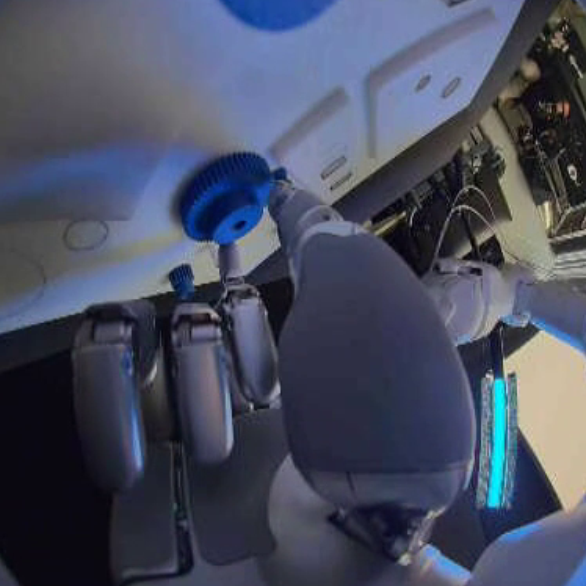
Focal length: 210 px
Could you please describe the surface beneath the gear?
A pale, smooth surface with shallow recesses
How far off is the spot at pixel x=229, y=224 from whoever took this picture? Roughly is fine.
0.12 m.
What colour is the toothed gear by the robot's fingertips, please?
Blue
Which one is farther, camera-wise: the spot at pixel x=177, y=133 or the spot at pixel x=423, y=127?
The spot at pixel x=423, y=127.
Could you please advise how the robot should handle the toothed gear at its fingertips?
Please grip it gently but securely by its sides, taking care not to damage the teeth.
Depth estimate for the spot at pixel x=180, y=279, please. Roughly is fine.
0.17 m.
Check which of the spot at pixel x=447, y=88 and the spot at pixel x=101, y=242 is farther from the camera.
The spot at pixel x=447, y=88.
